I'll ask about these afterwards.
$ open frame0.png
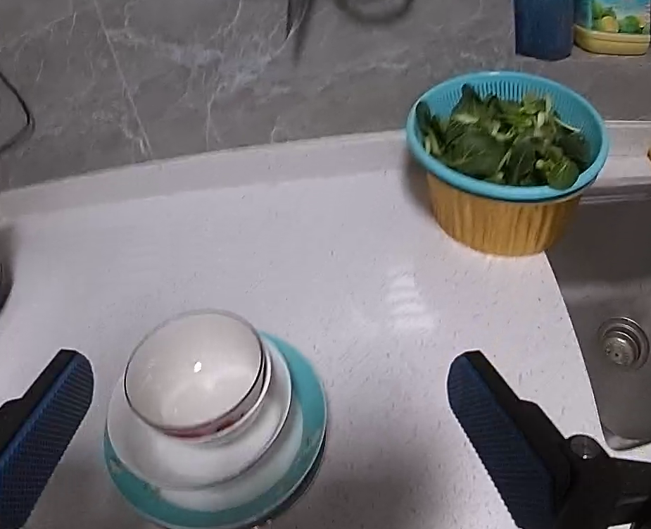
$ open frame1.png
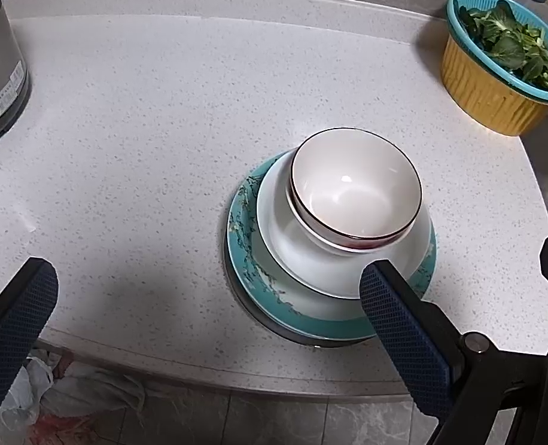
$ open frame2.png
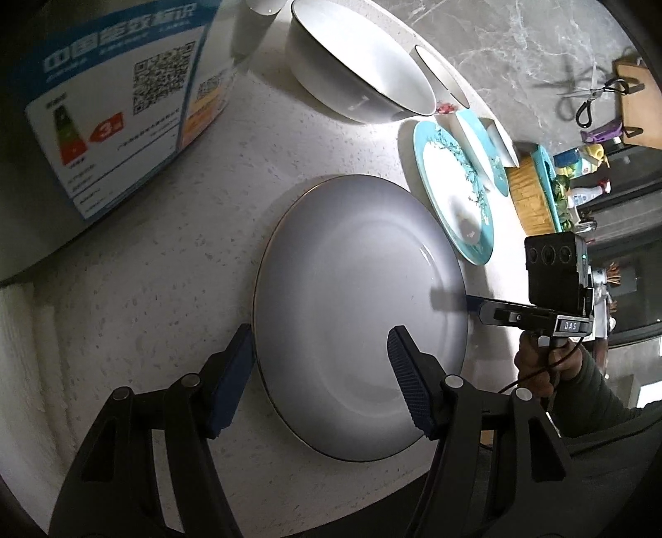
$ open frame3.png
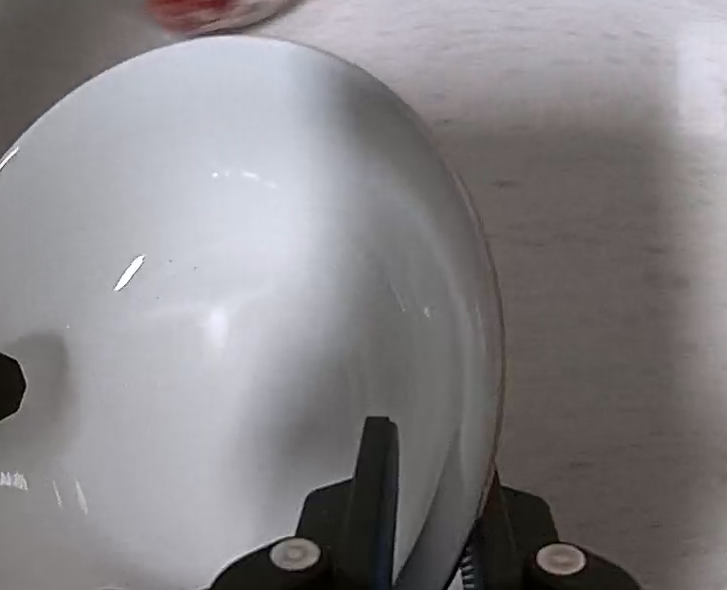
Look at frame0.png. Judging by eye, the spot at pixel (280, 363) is 340 mm from the camera.
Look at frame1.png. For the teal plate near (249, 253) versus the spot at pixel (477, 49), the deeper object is the spot at pixel (477, 49).
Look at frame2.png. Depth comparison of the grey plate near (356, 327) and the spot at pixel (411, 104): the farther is the spot at pixel (411, 104).
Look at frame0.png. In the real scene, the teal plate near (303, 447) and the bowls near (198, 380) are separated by 109 mm, point to point.
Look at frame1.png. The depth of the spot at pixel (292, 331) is 306 mm.
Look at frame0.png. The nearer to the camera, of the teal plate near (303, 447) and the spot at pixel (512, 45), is the teal plate near (303, 447).
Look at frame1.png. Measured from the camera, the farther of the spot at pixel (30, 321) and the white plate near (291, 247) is the white plate near (291, 247).
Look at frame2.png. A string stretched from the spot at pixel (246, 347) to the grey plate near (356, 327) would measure 82 mm.
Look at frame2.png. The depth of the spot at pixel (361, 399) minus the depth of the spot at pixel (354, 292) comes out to -24 mm.
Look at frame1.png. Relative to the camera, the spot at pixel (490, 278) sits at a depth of 383 mm.
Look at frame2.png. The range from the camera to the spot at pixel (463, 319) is 221 mm.
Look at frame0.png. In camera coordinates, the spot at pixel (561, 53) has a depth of 528 mm.
